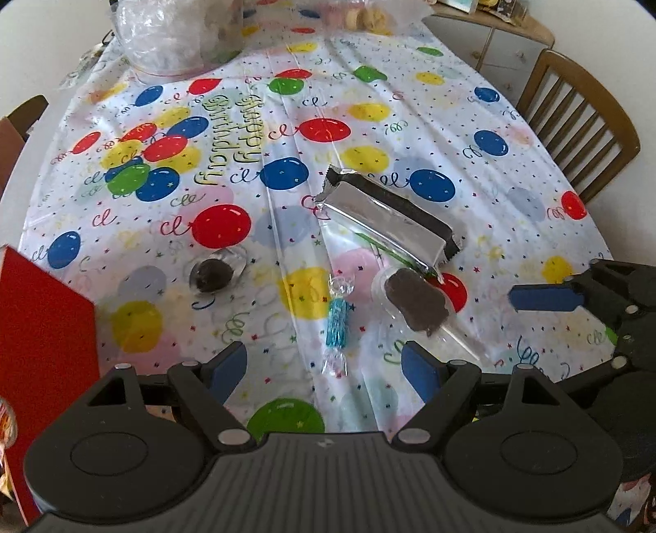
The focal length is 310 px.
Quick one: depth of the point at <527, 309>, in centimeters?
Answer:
I'd estimate 18.3 cm.
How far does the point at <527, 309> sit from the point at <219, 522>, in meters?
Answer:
Around 0.218 m, point to point.
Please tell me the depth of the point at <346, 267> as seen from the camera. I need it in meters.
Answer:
0.231 m or so.
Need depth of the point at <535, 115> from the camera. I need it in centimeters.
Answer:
Its depth is about 76.4 cm.
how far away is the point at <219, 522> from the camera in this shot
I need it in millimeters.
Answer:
Somewhere near 36 mm.
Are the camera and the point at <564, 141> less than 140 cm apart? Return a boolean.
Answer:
True
